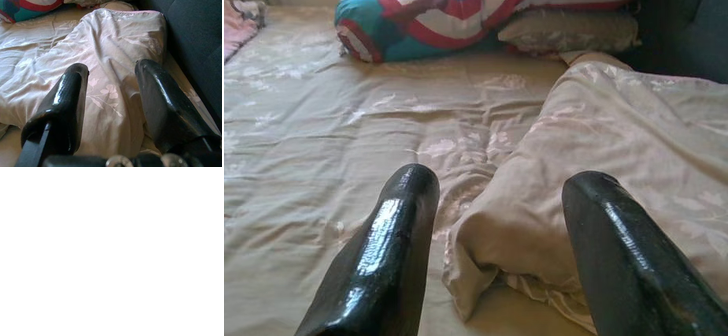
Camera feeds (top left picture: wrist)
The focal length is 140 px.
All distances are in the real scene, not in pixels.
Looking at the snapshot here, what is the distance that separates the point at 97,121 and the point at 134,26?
1.144 ft

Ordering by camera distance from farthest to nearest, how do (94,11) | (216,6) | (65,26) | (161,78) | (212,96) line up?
(65,26), (94,11), (212,96), (216,6), (161,78)

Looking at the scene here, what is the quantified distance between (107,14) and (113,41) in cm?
20.2

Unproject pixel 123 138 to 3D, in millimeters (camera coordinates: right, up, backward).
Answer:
(24, -96, -241)

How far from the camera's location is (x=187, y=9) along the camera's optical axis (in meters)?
0.381

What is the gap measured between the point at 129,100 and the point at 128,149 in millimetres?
89

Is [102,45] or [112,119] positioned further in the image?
[102,45]

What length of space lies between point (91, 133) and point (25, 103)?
0.592ft

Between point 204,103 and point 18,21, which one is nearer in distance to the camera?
point 204,103

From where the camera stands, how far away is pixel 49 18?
841 mm

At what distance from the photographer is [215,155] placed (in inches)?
2.14

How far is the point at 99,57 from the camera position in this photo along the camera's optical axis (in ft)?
1.217

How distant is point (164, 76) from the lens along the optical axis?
68 millimetres

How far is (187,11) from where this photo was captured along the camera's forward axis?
38.3cm

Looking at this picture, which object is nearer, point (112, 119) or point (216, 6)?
point (112, 119)

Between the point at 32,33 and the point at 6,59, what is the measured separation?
0.211 m

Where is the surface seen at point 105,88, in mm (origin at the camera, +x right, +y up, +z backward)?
(-8, -12, -286)

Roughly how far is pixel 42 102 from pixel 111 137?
0.638ft

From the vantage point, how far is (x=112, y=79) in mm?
296

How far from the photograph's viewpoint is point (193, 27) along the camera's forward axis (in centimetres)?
37.0

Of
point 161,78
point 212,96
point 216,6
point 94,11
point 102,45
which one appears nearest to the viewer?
point 161,78

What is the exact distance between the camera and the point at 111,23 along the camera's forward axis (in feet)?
1.622

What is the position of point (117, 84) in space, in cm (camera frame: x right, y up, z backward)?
(1.4, -0.5, -28.5)
